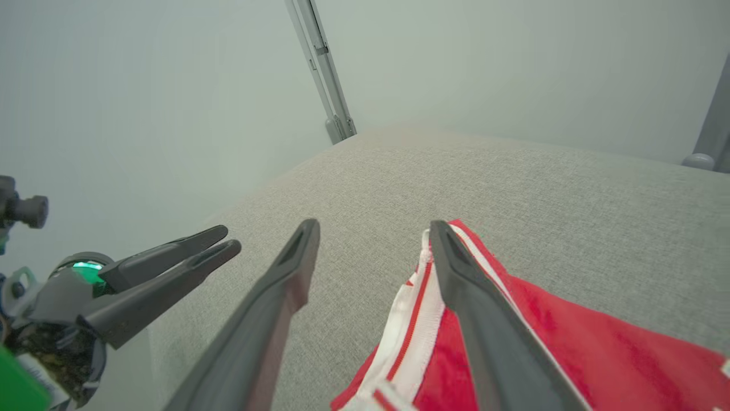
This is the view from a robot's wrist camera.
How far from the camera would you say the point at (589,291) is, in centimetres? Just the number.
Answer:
17.5
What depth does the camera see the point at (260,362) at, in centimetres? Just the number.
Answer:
6.0
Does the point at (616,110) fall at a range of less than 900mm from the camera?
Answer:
Yes
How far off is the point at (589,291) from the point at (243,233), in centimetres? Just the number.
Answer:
36.4
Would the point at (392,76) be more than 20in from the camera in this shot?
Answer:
Yes
